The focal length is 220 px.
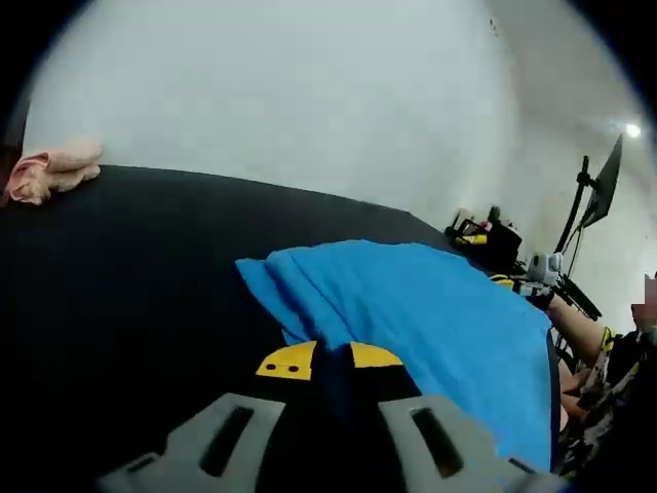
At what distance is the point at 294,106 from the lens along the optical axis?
16.73 inches

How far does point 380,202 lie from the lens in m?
0.756

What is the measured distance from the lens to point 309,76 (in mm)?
395

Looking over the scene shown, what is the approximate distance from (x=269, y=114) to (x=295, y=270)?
42.0 cm

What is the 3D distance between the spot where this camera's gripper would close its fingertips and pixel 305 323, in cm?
1.6

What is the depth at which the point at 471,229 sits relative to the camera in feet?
2.026

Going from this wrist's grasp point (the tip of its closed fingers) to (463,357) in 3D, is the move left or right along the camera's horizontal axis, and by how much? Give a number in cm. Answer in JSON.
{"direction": "right", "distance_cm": 9.7}

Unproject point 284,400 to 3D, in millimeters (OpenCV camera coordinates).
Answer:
(-17, 52, 60)

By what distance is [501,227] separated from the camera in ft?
1.749

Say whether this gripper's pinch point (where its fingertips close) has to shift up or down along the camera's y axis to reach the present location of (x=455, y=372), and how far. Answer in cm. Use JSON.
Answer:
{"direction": "down", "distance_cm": 3.1}

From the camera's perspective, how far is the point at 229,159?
0.416 m

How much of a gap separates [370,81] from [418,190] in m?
0.503

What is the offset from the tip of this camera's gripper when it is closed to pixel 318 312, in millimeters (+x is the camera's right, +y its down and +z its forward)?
(-7, -11, 5)

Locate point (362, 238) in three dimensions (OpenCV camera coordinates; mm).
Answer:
(46, -15, 342)

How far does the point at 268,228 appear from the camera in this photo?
0.831ft

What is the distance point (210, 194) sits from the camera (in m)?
0.292

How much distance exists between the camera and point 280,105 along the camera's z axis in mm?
406

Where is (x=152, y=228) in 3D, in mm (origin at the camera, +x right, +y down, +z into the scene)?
(-175, -19, 156)

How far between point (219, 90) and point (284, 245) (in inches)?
14.89

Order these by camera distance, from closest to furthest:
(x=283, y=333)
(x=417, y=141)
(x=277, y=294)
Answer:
1. (x=283, y=333)
2. (x=277, y=294)
3. (x=417, y=141)

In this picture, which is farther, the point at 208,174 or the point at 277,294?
the point at 208,174

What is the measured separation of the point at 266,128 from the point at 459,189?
109.1 cm

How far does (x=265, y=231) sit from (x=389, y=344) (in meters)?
0.183

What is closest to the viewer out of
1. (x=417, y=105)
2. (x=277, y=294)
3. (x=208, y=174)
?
(x=277, y=294)

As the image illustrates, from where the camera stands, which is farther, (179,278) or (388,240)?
(388,240)

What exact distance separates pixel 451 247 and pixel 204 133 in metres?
0.700

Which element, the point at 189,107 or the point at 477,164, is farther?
the point at 477,164
